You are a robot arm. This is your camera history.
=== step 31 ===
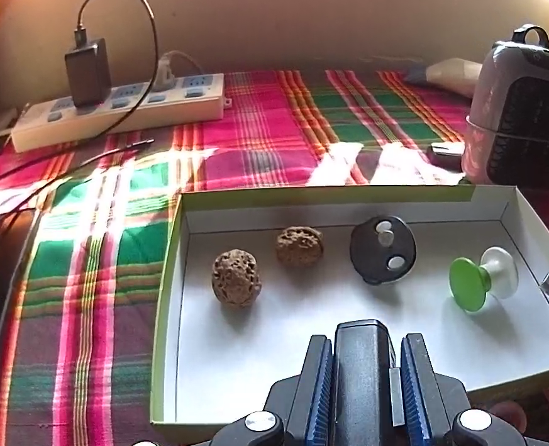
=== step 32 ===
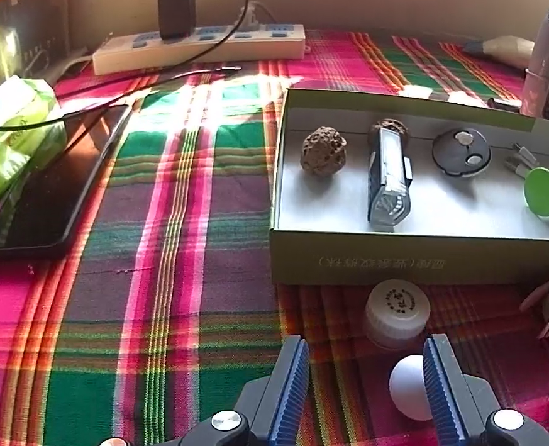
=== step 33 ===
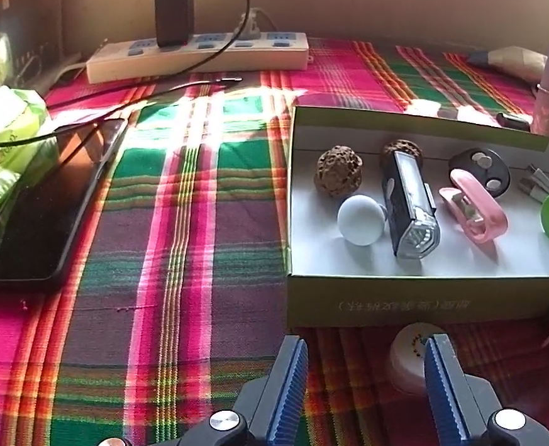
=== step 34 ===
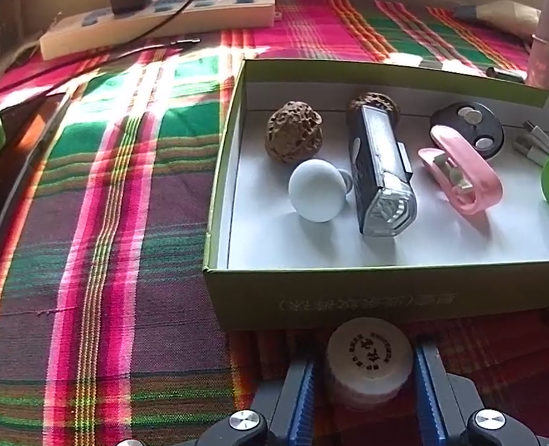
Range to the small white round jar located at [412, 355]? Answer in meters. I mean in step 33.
0.135m
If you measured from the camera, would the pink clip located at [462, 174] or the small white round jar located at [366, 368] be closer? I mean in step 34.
The small white round jar
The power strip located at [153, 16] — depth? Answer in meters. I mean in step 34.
0.327m
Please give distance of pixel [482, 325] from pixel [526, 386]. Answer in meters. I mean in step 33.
0.038m
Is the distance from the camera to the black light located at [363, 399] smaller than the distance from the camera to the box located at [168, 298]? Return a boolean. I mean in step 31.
True
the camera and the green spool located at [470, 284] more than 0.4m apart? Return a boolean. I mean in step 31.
False
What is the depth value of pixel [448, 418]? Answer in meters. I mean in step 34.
0.070m
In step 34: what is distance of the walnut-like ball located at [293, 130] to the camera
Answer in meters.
0.174m
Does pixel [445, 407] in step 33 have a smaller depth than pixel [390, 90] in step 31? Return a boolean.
True
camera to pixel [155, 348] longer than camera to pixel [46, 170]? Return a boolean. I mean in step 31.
False
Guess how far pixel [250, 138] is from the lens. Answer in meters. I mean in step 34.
0.209m
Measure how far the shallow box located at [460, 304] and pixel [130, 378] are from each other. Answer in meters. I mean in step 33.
0.148m
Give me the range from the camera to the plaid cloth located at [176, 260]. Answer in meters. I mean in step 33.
0.199m
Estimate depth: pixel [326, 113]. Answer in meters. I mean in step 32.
0.272m
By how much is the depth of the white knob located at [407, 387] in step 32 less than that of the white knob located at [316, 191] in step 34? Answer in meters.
0.030m
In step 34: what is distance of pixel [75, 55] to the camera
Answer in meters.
0.333m
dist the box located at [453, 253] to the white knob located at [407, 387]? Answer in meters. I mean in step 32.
0.067m
